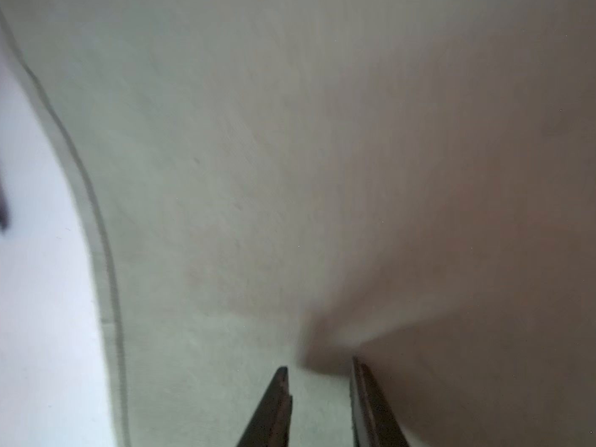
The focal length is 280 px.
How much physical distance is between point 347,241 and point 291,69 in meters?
0.06

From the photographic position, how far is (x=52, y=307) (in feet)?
0.98

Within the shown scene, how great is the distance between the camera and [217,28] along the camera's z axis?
104mm

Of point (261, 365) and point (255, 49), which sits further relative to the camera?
point (261, 365)

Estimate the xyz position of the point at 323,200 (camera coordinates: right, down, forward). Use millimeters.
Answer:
(9, -8, 97)

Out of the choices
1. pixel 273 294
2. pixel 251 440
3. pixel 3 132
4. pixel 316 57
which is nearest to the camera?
pixel 251 440

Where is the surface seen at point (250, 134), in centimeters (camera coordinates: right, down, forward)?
(-1.6, -3.0, 10.3)

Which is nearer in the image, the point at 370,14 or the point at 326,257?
the point at 370,14

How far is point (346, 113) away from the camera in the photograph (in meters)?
0.09

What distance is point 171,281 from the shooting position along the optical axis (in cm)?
13.2

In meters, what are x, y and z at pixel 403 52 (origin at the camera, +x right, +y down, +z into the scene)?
(0.031, -0.046, 0.079)

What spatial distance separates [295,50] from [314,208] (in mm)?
48

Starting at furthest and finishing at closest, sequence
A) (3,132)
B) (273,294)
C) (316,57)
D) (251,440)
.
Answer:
(3,132), (273,294), (316,57), (251,440)

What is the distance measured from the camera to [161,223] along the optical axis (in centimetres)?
12.9

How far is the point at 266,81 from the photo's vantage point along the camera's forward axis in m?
0.10

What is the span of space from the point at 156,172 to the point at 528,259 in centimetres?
13.8

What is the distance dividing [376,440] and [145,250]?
119 mm

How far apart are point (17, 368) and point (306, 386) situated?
418 mm

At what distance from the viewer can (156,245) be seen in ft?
0.44

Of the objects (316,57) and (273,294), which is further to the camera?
(273,294)

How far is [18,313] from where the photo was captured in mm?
341

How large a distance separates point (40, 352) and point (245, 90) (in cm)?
37.4

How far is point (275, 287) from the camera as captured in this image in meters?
0.11
